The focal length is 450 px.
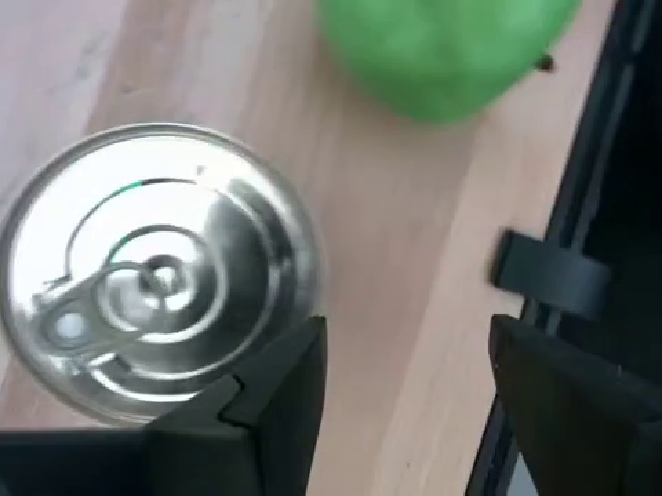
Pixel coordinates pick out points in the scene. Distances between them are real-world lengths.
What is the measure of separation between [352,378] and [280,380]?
119 millimetres

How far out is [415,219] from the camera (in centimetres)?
18.7

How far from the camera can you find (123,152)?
0.423 feet

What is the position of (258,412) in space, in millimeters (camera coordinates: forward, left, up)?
(63, 10, -23)

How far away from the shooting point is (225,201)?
133 millimetres

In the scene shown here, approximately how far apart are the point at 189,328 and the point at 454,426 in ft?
0.420

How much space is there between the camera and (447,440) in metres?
0.195

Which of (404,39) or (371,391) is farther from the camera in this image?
(371,391)

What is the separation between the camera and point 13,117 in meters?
0.158

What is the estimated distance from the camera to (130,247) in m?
0.129

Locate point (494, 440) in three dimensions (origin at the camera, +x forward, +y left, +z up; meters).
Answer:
(0.199, -0.076, -0.089)

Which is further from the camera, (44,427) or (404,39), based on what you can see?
(44,427)

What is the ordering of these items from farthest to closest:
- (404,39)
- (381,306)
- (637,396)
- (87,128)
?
(381,306) > (87,128) > (404,39) > (637,396)

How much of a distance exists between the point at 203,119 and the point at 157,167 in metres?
0.047

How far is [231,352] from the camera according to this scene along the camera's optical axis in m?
0.136

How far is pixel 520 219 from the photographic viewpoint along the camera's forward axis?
0.642 feet

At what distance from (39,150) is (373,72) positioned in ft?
0.385

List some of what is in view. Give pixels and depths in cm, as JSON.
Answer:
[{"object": "can", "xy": [157, 276], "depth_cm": 12.9}]
